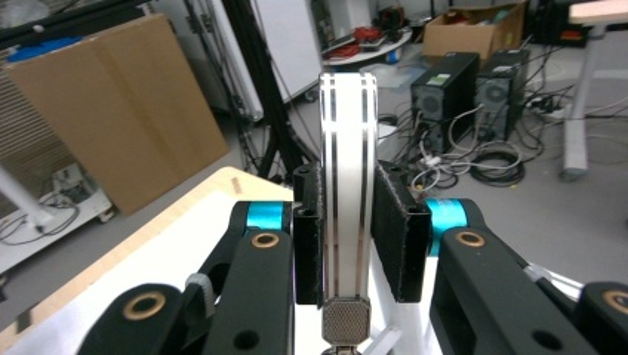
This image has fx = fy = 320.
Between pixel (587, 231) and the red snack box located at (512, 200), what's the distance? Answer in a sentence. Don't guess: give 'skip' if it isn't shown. skip
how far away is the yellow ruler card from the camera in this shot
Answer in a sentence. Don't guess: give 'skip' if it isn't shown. skip
At what distance from the camera does pixel (108, 238) appear? Answer in a sentence. Measured from the camera, pixel (108, 238) is 5.7 feet away.
Based on this photo, what's the distance between pixel (573, 76) and pixel (205, 92)? Answer in a sentence. Pixel (205, 92) lies at a distance from pixel (573, 76) of about 7.7 feet.
Let me know the depth of the striped white post. Answer in a sentence. Don't guess: give 'skip' if it isn't shown. The camera is separated from the striped white post by 0.3 feet.
